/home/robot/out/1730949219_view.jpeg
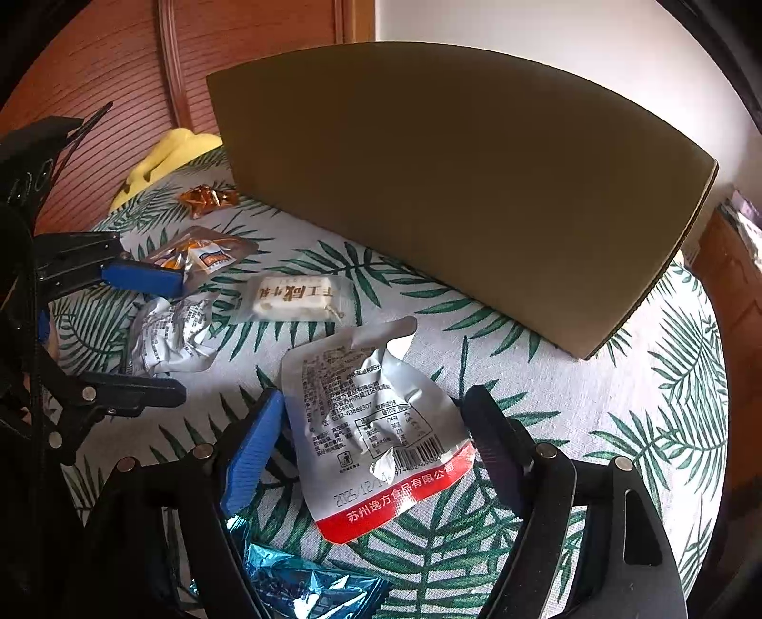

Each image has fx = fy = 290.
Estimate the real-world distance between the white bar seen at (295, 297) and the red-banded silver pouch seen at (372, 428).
0.074m
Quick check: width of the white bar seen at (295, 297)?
0.024m
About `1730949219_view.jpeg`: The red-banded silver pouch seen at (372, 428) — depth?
0.095m
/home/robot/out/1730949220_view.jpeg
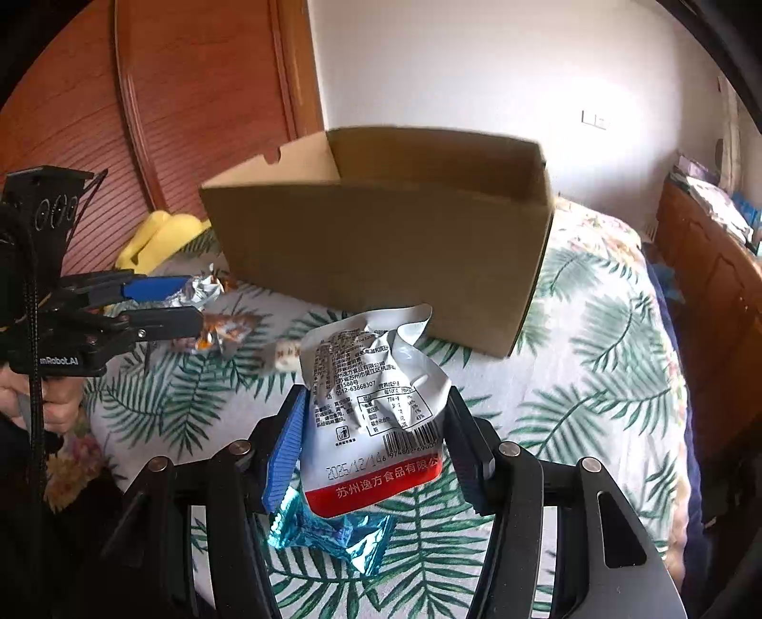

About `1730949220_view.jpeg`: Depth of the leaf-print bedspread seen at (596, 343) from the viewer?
0.203m
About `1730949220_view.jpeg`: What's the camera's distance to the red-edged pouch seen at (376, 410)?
0.098m
